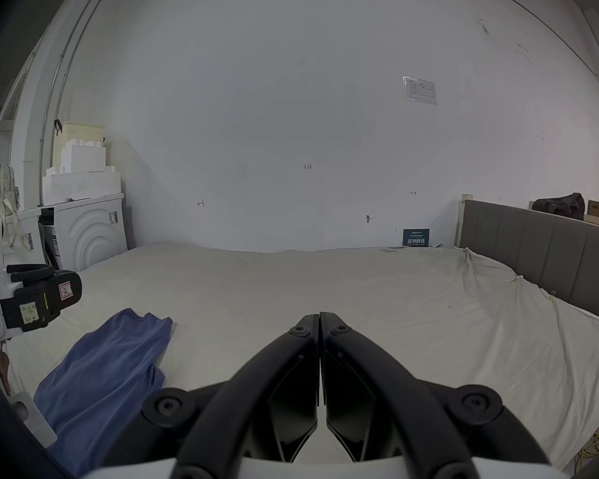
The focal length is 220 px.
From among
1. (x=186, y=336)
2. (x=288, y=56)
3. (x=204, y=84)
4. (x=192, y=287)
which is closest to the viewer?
(x=186, y=336)

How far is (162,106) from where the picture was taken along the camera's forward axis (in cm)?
107.7

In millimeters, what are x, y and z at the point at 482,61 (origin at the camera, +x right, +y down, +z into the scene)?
(1271, -1257, 781)

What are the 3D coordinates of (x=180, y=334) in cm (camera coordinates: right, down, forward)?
(-31.1, 24.6, 48.2)

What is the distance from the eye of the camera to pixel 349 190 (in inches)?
44.41

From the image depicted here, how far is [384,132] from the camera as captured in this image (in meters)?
1.03

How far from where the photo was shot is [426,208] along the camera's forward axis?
1.11 m

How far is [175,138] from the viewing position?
112.7 centimetres

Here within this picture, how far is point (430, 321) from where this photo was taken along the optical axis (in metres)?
0.49

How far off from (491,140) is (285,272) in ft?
5.03

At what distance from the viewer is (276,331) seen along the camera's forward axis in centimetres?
52.4

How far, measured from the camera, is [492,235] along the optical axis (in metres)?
0.75

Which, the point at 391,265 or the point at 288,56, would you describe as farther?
the point at 288,56

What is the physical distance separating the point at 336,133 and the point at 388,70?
1.720ft

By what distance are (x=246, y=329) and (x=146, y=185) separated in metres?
1.27

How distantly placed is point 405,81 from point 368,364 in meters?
1.42

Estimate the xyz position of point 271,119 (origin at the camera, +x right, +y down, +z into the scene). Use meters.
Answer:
(-0.168, -0.646, 1.065)

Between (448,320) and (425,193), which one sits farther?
(425,193)

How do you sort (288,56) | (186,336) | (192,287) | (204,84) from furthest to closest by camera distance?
1. (204,84)
2. (288,56)
3. (192,287)
4. (186,336)

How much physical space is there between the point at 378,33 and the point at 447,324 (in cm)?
154.4

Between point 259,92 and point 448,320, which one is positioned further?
point 259,92

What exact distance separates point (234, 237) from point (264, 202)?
0.28 meters

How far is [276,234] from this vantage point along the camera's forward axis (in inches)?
47.93
